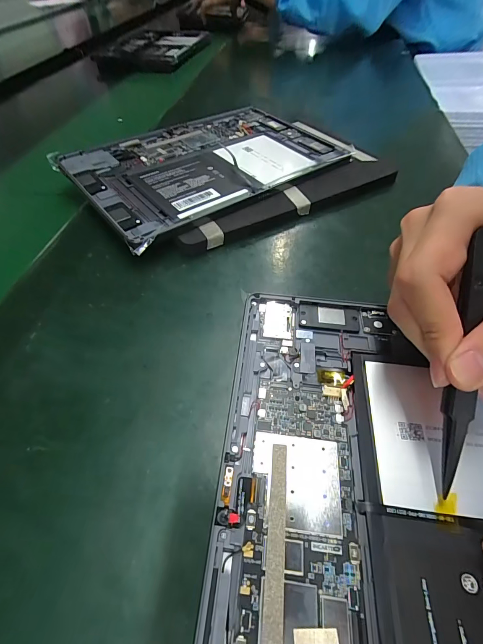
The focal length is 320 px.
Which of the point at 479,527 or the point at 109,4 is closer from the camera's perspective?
the point at 479,527

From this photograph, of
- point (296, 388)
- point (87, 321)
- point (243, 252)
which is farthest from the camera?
point (243, 252)

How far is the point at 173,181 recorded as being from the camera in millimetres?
302

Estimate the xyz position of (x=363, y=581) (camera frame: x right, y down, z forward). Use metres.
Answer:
(0.046, 0.098, 0.122)

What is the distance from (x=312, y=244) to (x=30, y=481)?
0.25 meters

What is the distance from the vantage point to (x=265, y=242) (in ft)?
0.89

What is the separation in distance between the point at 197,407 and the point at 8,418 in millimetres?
99

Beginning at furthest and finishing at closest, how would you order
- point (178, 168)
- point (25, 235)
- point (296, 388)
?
point (25, 235) > point (178, 168) > point (296, 388)

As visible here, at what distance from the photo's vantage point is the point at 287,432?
0.16m

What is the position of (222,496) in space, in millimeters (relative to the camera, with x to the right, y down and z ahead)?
(-8, 73, 136)

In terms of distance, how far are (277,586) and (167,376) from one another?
11.2cm

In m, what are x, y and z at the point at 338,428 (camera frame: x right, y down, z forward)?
(0.048, 0.052, 0.159)

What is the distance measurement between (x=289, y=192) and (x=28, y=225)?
695mm

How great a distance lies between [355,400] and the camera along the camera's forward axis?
0.551 feet

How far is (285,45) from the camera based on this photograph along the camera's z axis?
75.7 centimetres

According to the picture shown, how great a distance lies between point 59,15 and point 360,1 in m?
1.61

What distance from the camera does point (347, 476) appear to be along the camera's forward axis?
145 millimetres

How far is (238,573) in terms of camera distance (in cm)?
12.2

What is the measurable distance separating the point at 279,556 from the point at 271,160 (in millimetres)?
333

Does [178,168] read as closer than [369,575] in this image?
No

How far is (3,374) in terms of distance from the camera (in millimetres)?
186

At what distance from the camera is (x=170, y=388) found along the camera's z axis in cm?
18.6
